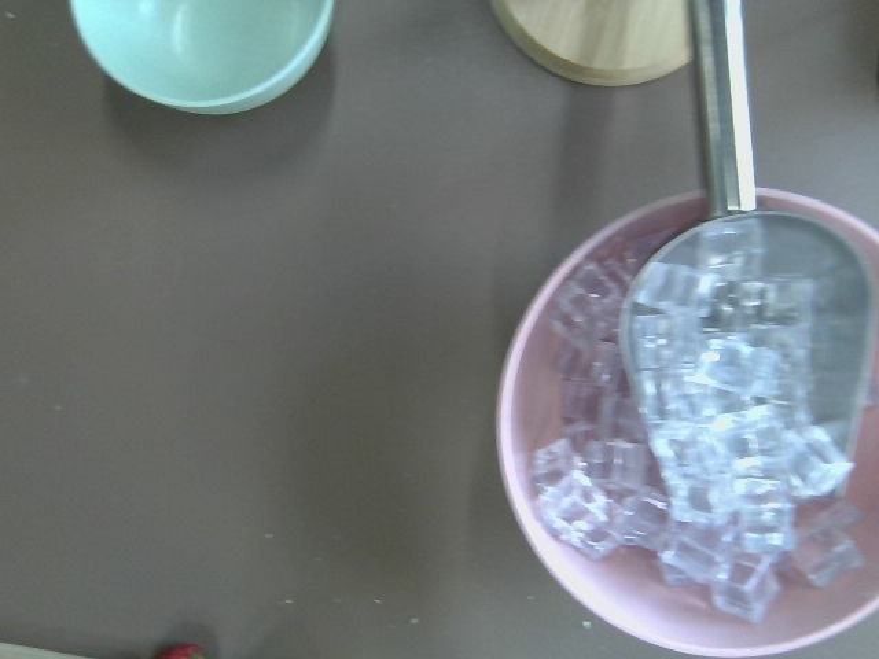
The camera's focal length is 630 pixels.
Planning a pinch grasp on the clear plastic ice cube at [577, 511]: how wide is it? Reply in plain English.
About 3.0 cm across.

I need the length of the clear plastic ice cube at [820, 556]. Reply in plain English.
3.0 cm or so.

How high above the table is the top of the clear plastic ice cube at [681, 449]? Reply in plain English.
It reaches 8.9 cm.

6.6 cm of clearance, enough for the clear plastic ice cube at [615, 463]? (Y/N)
Y

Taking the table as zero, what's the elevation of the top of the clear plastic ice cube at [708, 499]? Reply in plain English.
It reaches 8.7 cm.

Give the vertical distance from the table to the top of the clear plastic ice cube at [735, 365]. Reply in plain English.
Its top is 9.1 cm up.

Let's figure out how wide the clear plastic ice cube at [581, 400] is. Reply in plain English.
That'd be about 2.1 cm.

